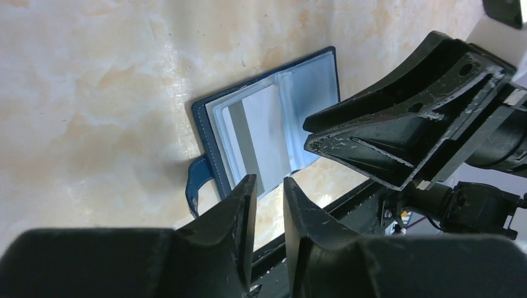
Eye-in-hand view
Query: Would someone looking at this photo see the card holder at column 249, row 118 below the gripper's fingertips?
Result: no
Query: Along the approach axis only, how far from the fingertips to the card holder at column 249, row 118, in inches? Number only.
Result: 2.7
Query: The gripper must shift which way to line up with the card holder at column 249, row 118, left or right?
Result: left
